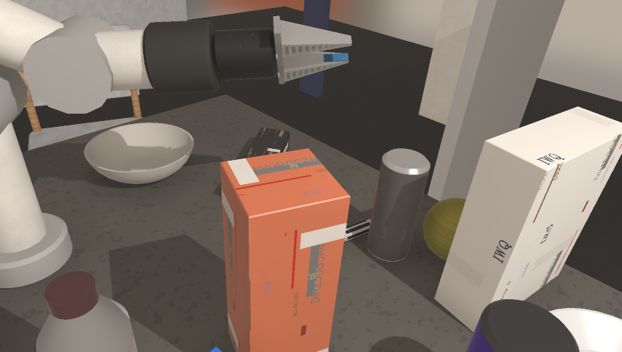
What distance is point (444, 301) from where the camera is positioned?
1.551ft

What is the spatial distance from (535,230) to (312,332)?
0.22 meters

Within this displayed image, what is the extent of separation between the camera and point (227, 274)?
37.8cm

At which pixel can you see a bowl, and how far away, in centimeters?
[139,152], 69.5 centimeters

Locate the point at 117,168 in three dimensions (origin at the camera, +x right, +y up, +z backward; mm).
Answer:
(-293, 12, -657)

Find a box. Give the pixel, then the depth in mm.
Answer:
[527,209], 363 mm

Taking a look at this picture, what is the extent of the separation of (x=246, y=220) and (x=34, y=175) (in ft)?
1.67

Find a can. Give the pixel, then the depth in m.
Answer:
(397, 203), 0.481 m

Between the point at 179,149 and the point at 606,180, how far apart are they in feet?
1.88

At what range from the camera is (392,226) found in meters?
0.50

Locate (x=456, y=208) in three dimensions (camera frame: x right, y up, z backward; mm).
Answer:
(171, -38, -510)

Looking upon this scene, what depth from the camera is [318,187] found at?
305 mm

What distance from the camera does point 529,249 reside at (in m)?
0.41

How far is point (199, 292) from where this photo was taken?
1.544 ft

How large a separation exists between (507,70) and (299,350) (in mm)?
1717

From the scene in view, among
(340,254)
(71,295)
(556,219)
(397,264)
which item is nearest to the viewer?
(71,295)

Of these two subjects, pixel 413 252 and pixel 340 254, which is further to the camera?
pixel 413 252

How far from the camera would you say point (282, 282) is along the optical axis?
0.32 metres

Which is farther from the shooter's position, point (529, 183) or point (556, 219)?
point (556, 219)

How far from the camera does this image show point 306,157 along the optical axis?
33.9 cm
